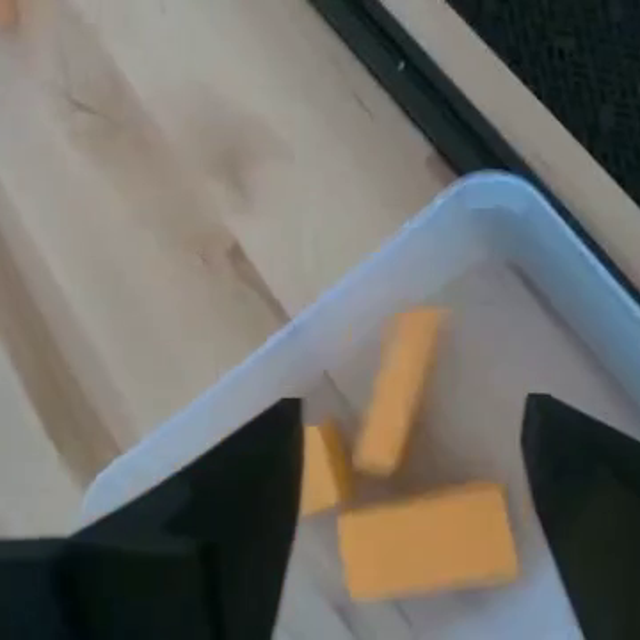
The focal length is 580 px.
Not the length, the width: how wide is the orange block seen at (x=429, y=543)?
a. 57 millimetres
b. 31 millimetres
b. 31 millimetres
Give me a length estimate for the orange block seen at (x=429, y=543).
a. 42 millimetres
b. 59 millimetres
b. 59 millimetres
